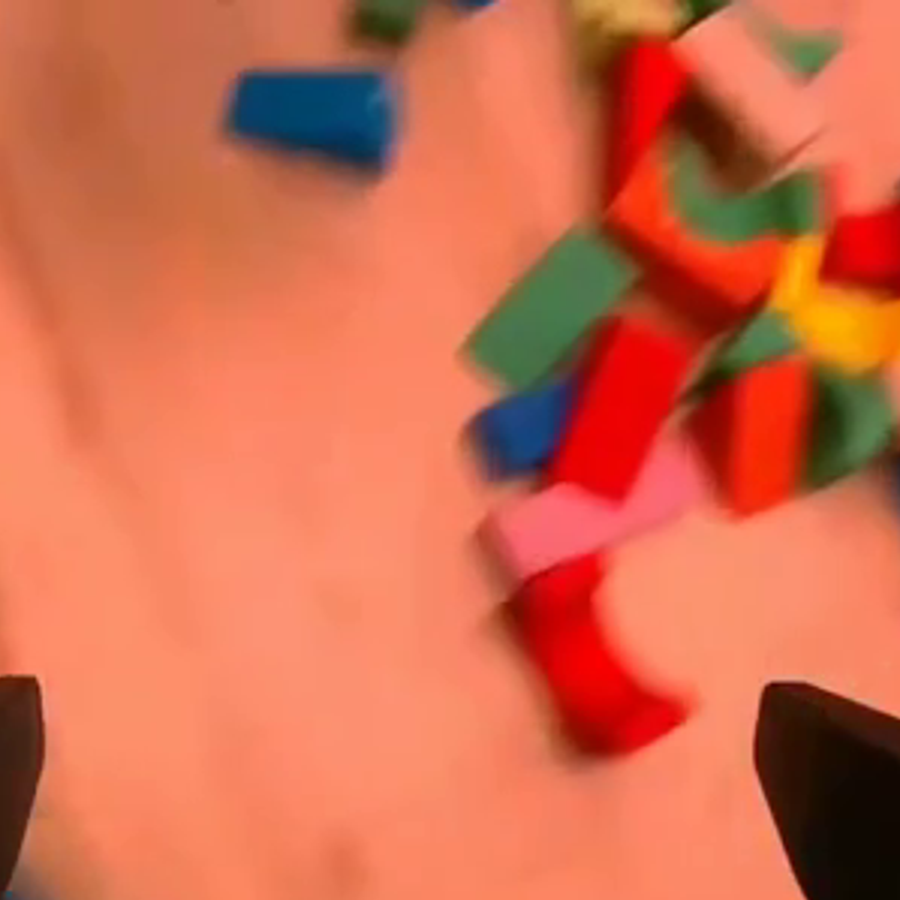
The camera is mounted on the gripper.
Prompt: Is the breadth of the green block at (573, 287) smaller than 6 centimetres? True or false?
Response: true

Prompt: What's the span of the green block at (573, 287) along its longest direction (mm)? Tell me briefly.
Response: Measured end to end, the green block at (573, 287) is approximately 61 millimetres.

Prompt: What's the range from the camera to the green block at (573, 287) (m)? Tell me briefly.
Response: From the lens, the green block at (573, 287) is about 0.346 metres away.

